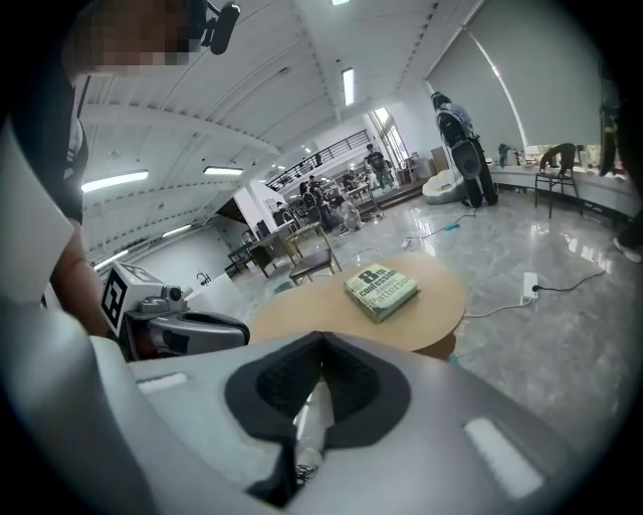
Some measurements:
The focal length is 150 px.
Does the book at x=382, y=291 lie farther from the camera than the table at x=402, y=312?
Yes
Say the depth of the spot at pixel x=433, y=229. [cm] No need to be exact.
161 centimetres
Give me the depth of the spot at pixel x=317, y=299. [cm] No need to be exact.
67 centimetres
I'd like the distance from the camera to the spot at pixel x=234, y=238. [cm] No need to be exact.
489 centimetres
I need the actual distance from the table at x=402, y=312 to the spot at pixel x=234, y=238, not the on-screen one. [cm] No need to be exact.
565 centimetres
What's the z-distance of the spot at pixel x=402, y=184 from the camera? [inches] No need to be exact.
161 inches
